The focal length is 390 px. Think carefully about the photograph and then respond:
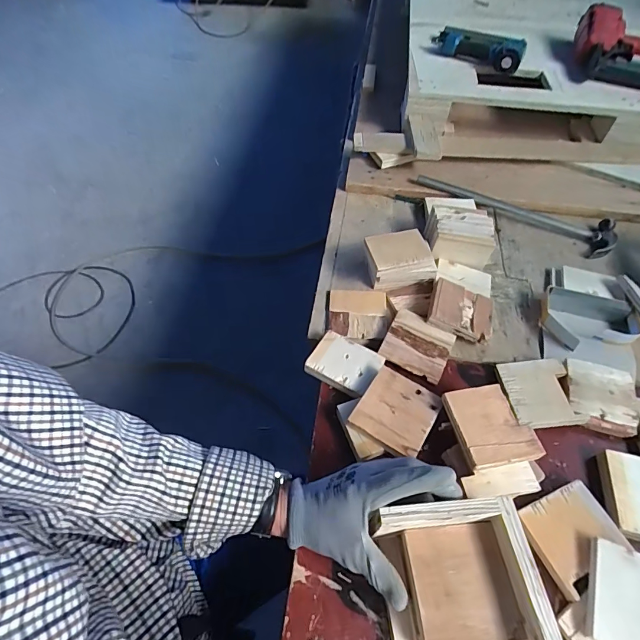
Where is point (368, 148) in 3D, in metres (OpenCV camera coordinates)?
(0.095, -0.333, 0.765)

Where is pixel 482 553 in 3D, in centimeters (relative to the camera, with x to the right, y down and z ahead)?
(14.9, 21.4, 36.2)

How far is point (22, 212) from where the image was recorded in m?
1.64

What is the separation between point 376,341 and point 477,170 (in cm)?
44.9

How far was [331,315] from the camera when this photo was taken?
597 mm

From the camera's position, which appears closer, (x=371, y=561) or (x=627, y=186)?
(x=371, y=561)

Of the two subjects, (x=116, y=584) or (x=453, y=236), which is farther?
(x=453, y=236)

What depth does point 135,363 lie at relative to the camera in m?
1.25

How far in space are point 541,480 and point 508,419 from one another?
3.07 inches

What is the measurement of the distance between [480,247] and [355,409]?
1.121 ft

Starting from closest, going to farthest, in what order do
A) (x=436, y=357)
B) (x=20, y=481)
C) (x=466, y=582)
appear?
(x=20, y=481) → (x=466, y=582) → (x=436, y=357)

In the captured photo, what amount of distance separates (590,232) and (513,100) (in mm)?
336

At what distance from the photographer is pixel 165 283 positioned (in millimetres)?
1405

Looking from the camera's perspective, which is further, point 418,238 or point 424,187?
point 424,187

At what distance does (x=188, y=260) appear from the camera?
1.43 meters

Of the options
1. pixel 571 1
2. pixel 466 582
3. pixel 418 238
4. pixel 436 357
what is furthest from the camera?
pixel 571 1

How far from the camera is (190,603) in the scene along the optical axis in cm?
43.2

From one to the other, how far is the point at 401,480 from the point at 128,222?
5.188ft

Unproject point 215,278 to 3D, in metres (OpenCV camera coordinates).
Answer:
(-0.372, -0.146, 1.401)

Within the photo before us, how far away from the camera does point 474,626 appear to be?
0.33m

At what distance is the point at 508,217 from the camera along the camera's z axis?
28.77 inches

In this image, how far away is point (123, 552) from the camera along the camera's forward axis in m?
0.37

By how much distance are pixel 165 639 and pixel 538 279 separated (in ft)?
2.22
